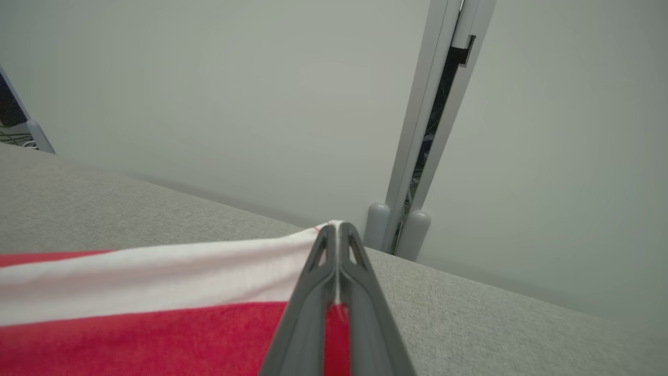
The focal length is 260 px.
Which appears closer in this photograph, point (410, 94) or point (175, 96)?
point (410, 94)

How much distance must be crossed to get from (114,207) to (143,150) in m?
0.43

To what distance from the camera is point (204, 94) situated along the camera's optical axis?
473 mm

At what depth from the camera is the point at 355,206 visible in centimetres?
50.1

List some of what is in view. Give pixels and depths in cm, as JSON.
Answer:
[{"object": "upright metal post", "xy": [446, 116], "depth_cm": 36.2}, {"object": "pale wall", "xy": [208, 94], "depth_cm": 47.2}]

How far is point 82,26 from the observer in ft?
1.45

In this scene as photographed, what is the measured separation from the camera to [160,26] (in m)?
0.42

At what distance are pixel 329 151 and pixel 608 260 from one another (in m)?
0.48

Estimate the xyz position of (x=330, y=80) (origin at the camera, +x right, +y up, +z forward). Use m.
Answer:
(-0.004, 0.192, 0.388)

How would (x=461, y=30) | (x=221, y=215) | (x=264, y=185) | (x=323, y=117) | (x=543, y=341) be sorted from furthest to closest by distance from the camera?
(x=264, y=185) > (x=323, y=117) > (x=461, y=30) > (x=221, y=215) > (x=543, y=341)

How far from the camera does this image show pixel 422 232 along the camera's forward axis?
0.46 m

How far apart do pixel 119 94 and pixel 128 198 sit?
431mm

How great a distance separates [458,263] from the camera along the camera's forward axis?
1.596ft

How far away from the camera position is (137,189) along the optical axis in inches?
9.57

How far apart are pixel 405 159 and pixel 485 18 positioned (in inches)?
7.77

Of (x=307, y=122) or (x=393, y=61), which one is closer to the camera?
(x=393, y=61)

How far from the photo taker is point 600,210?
352 mm

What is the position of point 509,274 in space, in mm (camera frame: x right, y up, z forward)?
(324, -123, 468)
